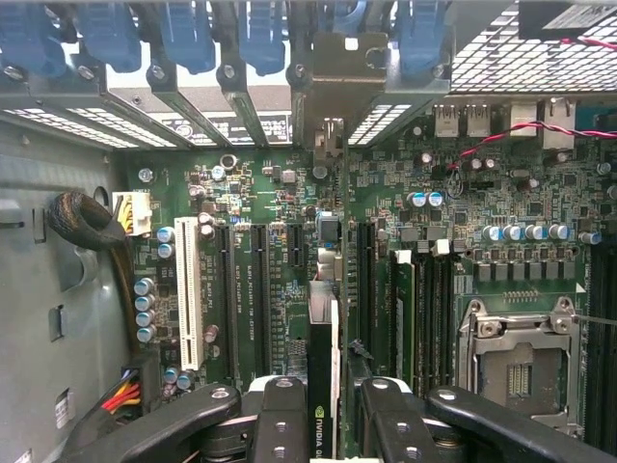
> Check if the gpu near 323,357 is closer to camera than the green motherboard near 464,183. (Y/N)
Y
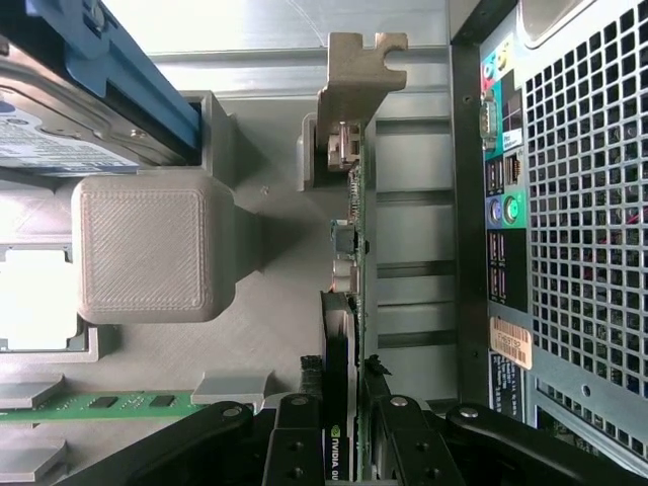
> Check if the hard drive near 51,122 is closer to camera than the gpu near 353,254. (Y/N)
Y
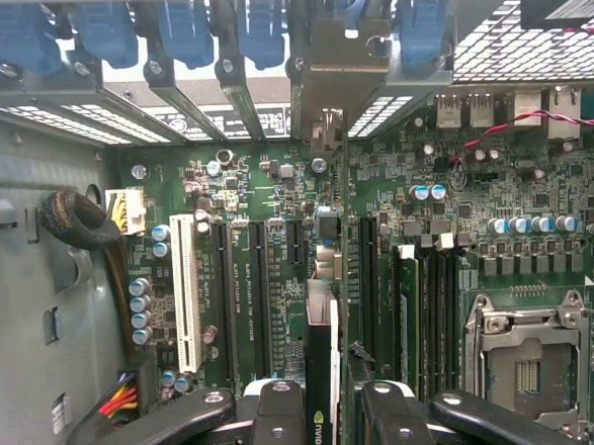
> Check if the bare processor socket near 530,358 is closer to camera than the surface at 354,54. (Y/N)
N
